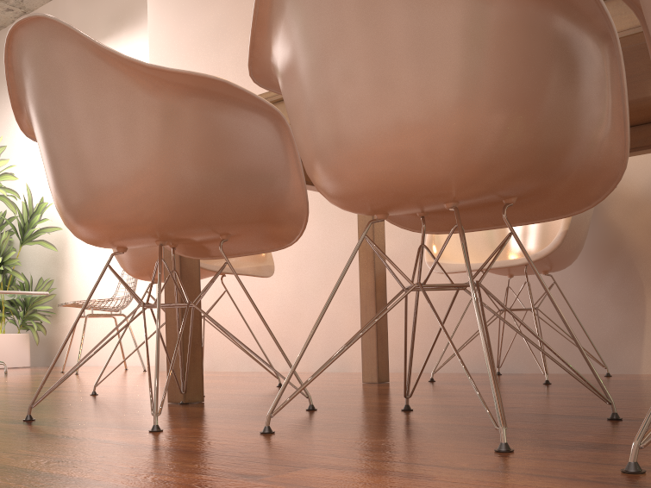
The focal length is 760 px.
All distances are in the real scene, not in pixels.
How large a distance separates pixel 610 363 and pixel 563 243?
2.11 feet

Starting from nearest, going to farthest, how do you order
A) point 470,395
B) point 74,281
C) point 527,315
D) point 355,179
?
point 355,179, point 470,395, point 527,315, point 74,281

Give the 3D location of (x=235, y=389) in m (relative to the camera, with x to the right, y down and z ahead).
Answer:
(-0.33, 0.53, 2.76)

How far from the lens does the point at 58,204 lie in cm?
177

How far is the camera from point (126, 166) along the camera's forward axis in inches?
63.7

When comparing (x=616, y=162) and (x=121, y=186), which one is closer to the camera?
(x=616, y=162)

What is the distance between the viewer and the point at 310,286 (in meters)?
4.14

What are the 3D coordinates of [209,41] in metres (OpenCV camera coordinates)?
(-0.71, -1.22, 4.81)

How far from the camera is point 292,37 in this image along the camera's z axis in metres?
1.39

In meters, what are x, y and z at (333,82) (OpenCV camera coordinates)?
(0.01, -0.27, 1.33)

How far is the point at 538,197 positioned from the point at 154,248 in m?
1.46

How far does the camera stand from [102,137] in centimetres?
162

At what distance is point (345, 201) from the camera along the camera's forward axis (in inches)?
55.6

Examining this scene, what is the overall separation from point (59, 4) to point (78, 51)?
6251 millimetres

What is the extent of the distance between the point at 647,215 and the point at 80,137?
2.28 metres

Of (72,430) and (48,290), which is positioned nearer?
(72,430)

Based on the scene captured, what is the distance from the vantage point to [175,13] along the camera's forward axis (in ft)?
16.5

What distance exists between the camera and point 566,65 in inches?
52.4

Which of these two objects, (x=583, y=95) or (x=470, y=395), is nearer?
(x=583, y=95)

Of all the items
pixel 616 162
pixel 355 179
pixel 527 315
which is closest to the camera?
pixel 355 179

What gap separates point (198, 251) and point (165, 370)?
9.73 ft

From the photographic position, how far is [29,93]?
68.6 inches

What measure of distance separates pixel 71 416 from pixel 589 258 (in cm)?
221
